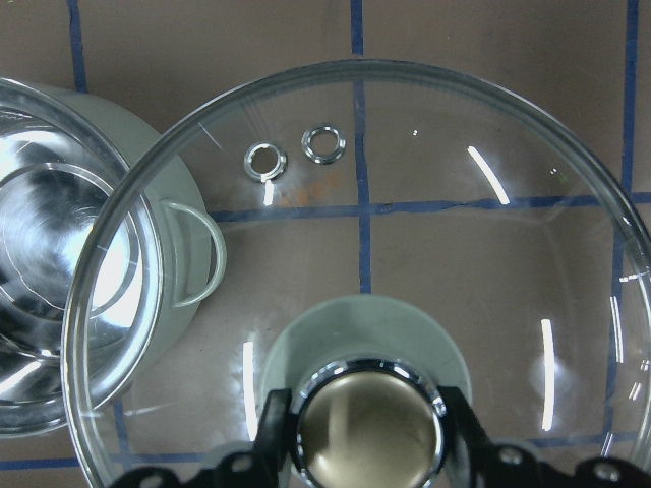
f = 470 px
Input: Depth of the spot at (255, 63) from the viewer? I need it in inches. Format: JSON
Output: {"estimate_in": 16.0}
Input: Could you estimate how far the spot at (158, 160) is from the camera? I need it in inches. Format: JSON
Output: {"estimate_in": 7.4}
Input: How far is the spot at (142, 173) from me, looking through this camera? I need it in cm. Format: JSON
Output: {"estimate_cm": 18.9}
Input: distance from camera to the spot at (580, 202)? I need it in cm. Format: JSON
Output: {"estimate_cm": 39.8}
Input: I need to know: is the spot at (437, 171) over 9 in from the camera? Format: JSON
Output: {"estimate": true}
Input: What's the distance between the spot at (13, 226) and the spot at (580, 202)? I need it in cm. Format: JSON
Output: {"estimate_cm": 47.1}
